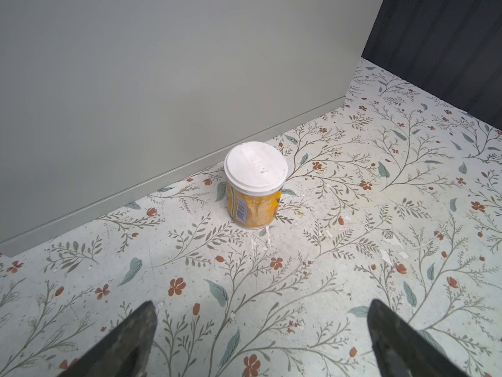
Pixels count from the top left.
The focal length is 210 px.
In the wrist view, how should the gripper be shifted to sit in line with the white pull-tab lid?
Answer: 0.3 cm left and 1.3 cm up
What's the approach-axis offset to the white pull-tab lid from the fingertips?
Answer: 14.5 cm
